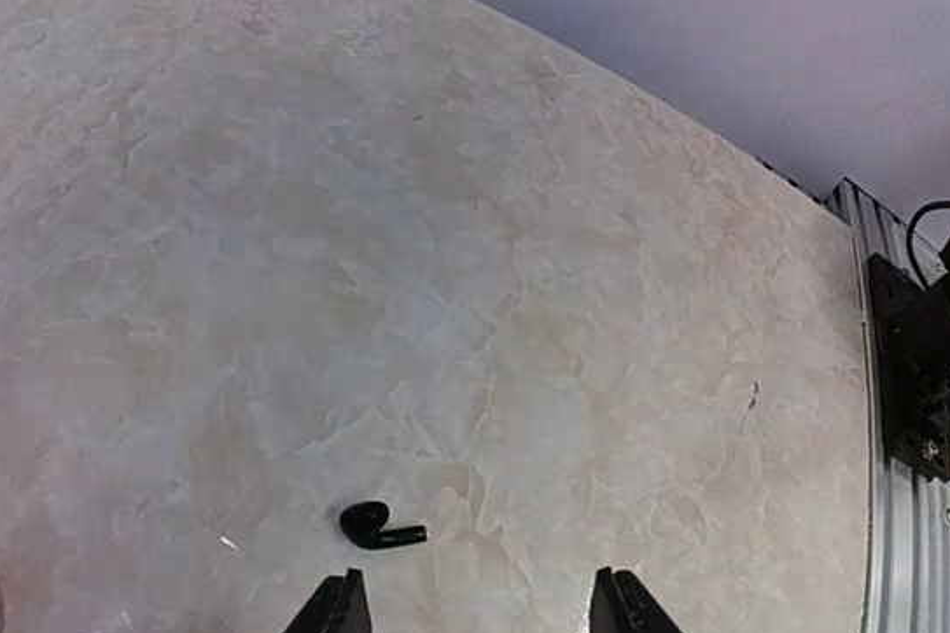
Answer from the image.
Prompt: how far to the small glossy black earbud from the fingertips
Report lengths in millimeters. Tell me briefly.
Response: The distance separating the small glossy black earbud from the fingertips is 119 mm.

